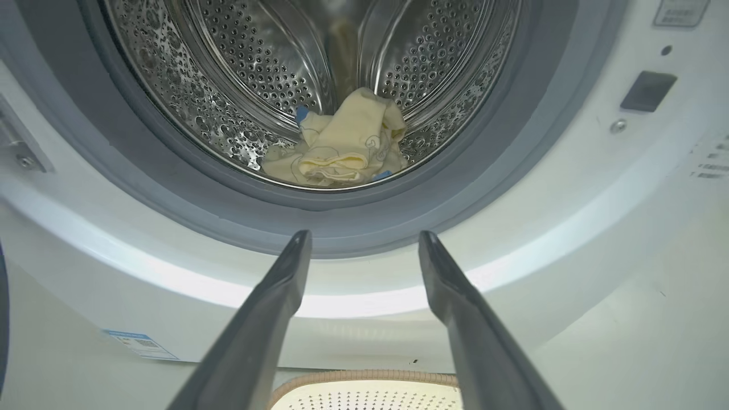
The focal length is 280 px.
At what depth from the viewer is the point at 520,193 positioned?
20.2 centimetres

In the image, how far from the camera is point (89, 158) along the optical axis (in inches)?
7.08

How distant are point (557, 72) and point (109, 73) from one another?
0.287 m

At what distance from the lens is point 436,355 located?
1.215 feet

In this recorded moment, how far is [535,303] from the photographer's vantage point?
280 millimetres

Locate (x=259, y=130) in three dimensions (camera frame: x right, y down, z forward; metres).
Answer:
(-0.187, -0.116, 0.488)

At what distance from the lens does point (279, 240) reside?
0.781 ft

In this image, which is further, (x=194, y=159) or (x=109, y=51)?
(x=194, y=159)

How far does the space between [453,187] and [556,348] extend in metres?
0.489

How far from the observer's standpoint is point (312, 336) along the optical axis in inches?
12.73

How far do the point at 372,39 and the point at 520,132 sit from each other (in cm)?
37.8

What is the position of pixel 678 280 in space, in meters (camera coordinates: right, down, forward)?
(0.733, 0.198, 0.615)

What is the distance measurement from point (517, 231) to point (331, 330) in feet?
0.721

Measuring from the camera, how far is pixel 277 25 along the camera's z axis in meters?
0.429

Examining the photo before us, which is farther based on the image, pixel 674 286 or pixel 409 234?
pixel 674 286

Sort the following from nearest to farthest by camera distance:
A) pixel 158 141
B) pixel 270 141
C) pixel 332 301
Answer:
pixel 158 141, pixel 332 301, pixel 270 141

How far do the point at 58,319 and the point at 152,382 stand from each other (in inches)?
8.81

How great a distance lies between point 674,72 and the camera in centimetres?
13.8

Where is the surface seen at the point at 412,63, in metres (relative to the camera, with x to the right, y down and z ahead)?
(0.082, -0.235, 0.489)

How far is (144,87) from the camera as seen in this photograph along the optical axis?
22.5 centimetres

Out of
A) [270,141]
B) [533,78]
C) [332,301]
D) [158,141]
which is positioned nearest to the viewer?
[533,78]

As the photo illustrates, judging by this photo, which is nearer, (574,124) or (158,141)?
(574,124)

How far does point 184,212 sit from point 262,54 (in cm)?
35.3
